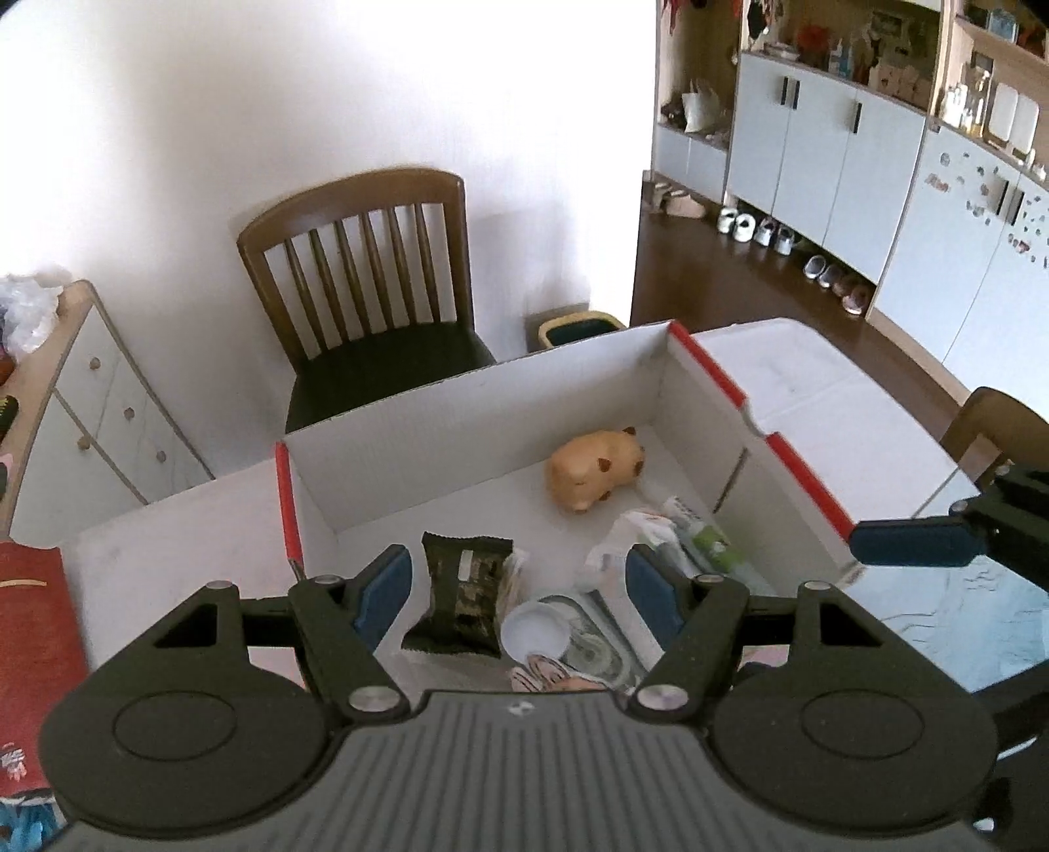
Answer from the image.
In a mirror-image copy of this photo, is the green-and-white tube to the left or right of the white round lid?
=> left
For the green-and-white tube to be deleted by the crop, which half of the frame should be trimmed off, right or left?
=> right
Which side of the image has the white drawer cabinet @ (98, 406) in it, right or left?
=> left
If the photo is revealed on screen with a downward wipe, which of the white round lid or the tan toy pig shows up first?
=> the tan toy pig
